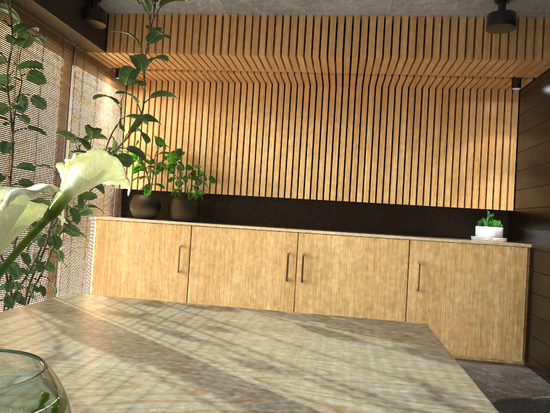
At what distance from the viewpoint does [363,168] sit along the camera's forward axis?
20.8 ft

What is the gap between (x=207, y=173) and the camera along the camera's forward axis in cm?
659

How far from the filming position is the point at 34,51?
4.75 meters

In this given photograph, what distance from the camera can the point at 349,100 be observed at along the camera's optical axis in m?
6.59

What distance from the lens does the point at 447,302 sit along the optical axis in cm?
560

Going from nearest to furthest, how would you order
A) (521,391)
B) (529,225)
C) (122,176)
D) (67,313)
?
(122,176), (67,313), (521,391), (529,225)

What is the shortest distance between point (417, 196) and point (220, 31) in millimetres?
2999

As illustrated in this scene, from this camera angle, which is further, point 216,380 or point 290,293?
point 290,293

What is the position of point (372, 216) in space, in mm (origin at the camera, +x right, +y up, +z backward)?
(1225, -128, -6514)

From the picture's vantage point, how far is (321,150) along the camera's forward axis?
6416mm

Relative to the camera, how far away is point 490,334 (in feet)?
18.1

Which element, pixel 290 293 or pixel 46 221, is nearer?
pixel 46 221

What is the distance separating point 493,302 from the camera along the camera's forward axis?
18.2 feet

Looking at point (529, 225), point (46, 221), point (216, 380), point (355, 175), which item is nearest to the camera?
point (46, 221)

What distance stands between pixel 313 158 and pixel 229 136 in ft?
3.61

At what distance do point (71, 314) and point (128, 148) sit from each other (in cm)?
209

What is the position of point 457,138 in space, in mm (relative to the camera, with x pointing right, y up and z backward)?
(2184, 809, -6215)

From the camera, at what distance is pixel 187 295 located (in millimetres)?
5992

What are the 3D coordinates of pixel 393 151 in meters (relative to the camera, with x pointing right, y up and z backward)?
(1.43, 0.66, -6.30)

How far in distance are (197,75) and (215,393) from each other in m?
5.47

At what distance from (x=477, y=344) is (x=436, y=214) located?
5.35 feet

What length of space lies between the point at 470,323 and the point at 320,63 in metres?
3.23

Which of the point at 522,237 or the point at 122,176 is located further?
the point at 522,237
